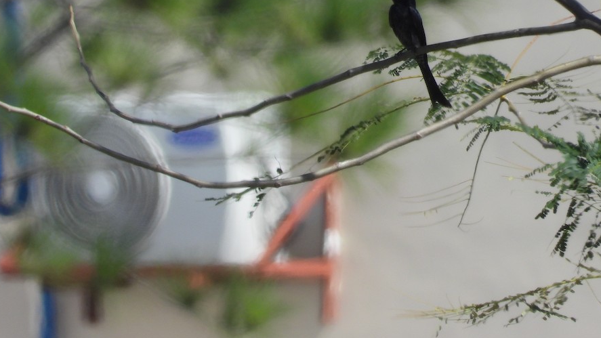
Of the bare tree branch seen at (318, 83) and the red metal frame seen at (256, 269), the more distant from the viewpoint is the red metal frame.
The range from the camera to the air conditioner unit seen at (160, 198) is 14.3 ft.
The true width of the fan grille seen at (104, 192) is 1.4 ft.
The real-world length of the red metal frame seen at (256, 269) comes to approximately 3.8 ft.
